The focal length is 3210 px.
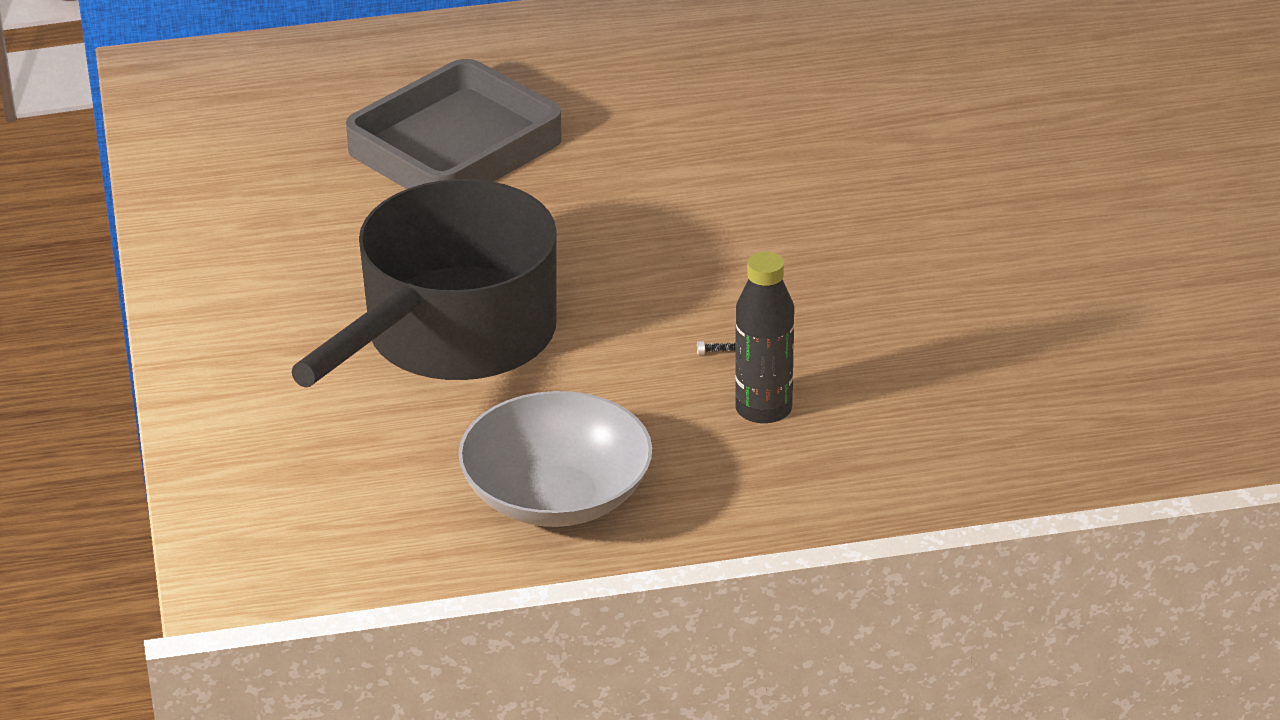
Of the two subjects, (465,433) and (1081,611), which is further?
(465,433)

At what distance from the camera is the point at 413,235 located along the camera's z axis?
2.84m

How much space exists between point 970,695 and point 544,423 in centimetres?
48.5

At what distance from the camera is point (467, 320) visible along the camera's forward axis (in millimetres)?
2711

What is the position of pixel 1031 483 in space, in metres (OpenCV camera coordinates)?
(0.321, 0.101, 2.631)

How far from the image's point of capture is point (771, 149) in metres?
3.03

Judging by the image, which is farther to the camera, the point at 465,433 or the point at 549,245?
the point at 549,245

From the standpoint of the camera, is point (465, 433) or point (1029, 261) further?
point (1029, 261)

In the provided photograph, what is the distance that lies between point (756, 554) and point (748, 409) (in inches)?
6.82

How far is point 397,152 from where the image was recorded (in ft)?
9.76

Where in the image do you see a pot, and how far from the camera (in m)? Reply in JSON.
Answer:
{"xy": [451, 255], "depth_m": 2.869}

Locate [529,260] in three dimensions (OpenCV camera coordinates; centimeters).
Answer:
(-9.8, -8.8, 284.4)

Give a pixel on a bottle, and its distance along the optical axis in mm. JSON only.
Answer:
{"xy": [764, 342], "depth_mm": 2647}

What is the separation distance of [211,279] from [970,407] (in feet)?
2.27

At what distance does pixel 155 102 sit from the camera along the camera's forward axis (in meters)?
3.11

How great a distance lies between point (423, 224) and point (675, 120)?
341 millimetres

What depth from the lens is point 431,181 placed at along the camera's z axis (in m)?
2.95

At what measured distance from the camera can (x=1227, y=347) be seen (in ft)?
9.11

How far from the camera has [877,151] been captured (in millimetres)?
3025
